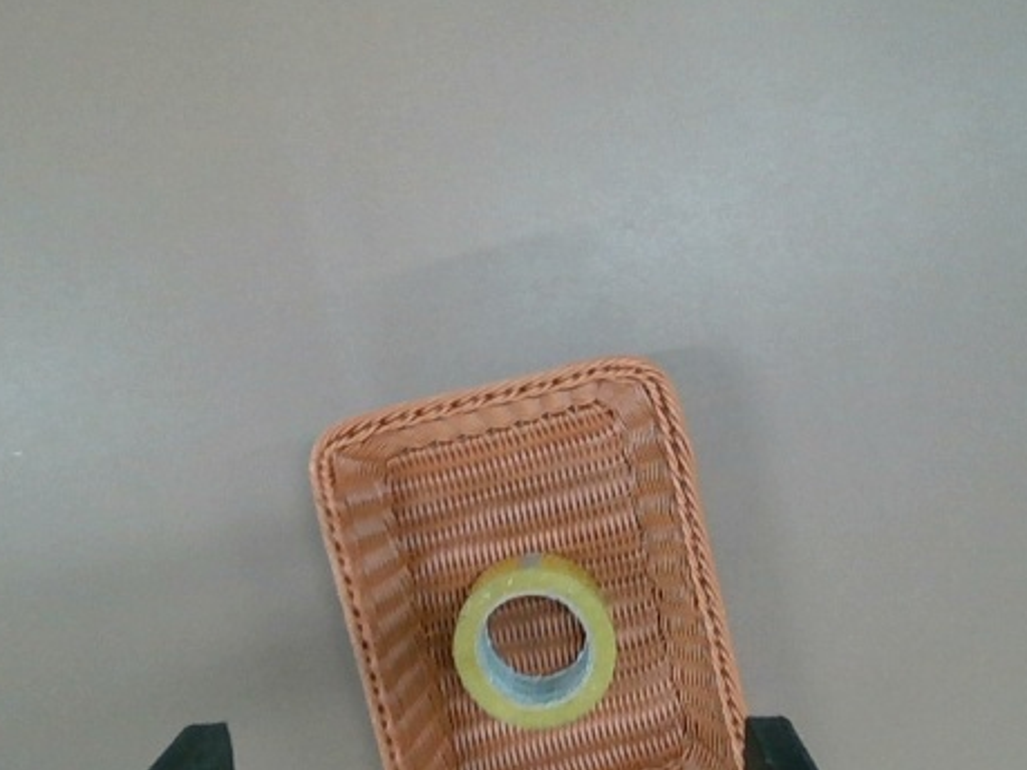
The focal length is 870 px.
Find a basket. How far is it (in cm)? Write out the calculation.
Location: (569, 462)
Edges: (360, 672), (718, 588)
Size in the image = sqrt((718 - 360)**2 + (672 - 588)**2) = 368 px
True size ~ 24.2 cm
Depth = focal length * true size / size in the image = 870 * 24.2 / 368 = 57.2 cm
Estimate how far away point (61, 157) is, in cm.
60.3
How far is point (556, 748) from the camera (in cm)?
63.6
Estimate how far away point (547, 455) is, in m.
0.614
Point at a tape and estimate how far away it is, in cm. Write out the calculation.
Location: (533, 701)
Edges: (506, 560), (560, 724)
Size in the image = sqrt((560 - 506)**2 + (724 - 560)**2) = 173 px
True size ~ 11.8 cm
Depth = focal length * true size / size in the image = 870 * 11.8 / 173 = 59.3 cm
